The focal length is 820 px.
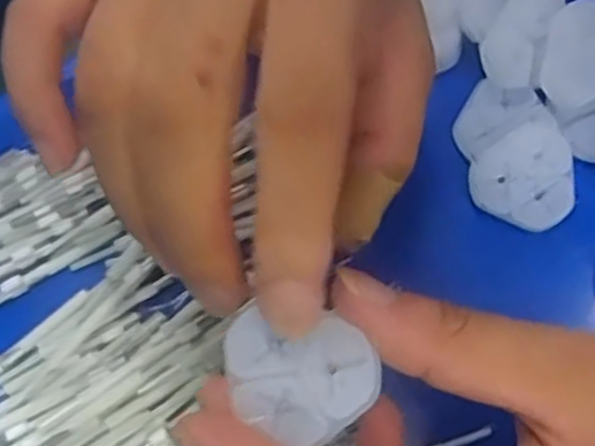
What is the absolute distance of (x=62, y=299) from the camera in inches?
11.88

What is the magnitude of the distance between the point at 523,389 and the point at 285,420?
56mm

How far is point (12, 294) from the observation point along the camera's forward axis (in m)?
0.299

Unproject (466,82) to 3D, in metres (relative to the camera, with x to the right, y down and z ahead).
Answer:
(0.065, -0.054, 0.315)

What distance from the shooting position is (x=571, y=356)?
19.5 cm

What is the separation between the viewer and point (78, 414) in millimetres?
274

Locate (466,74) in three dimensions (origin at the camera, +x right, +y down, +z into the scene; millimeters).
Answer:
(65, -57, 315)

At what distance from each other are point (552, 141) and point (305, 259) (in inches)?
5.84

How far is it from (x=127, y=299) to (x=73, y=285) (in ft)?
0.076

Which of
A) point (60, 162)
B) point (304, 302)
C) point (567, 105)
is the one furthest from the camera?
point (567, 105)

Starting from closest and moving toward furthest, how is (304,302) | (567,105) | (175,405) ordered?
(304,302), (175,405), (567,105)

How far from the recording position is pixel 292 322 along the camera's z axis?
184 millimetres

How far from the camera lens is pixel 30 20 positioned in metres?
0.211

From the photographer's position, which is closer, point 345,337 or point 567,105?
point 345,337

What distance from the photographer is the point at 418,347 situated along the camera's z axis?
191 mm

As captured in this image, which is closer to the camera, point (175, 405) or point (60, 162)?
point (60, 162)

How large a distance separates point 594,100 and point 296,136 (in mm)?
164

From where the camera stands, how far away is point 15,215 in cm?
30.4

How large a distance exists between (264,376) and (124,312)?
0.376 feet

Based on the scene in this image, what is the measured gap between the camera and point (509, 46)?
11.79 inches

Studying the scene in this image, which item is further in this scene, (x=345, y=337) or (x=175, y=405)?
(x=175, y=405)

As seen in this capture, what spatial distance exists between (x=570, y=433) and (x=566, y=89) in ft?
0.509

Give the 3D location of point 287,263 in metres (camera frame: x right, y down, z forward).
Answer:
(-0.002, 0.009, 0.182)
